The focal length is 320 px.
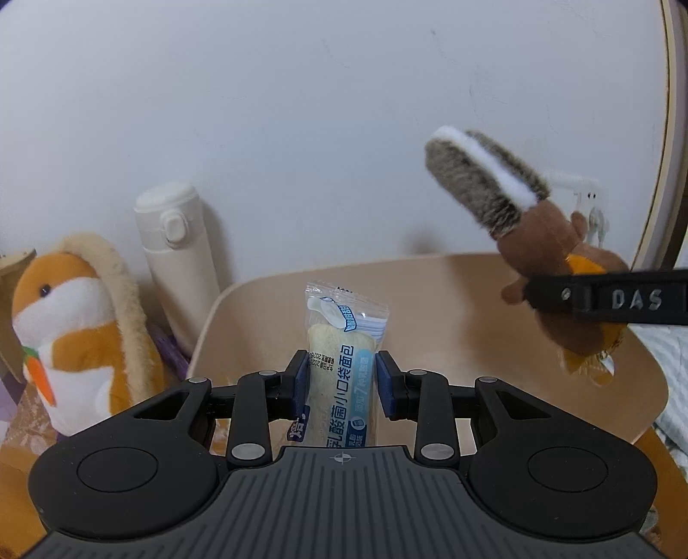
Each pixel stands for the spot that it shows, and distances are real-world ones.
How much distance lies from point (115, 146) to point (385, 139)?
0.28m

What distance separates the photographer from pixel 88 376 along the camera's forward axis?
0.17 meters

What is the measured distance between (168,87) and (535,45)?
41.4 centimetres

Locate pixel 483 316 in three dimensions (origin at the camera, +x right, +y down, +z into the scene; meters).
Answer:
(0.138, 0.034, 0.294)

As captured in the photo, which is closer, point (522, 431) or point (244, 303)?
point (522, 431)

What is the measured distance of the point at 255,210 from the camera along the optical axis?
315 millimetres

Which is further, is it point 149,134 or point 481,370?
point 481,370

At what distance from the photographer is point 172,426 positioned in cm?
6.4

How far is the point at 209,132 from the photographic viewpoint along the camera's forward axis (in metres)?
0.26

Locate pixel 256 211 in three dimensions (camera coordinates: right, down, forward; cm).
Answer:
(-8.8, -7.2, 31.6)

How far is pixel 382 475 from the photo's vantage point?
0.175 feet

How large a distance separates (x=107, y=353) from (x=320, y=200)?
0.808 feet

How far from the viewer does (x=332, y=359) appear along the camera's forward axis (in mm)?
126

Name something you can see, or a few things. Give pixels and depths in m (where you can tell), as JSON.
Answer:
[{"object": "clear-wrapped bread packet", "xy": [340, 366]}, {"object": "beige container", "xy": [430, 275], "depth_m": 0.266}, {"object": "squirrel", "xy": [538, 241], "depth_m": 0.163}, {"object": "cream flask", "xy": [176, 258], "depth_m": 0.253}]

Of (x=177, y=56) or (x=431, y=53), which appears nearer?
(x=177, y=56)

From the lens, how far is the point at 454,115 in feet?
0.98

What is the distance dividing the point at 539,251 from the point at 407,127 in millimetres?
201

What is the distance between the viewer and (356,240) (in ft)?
1.16
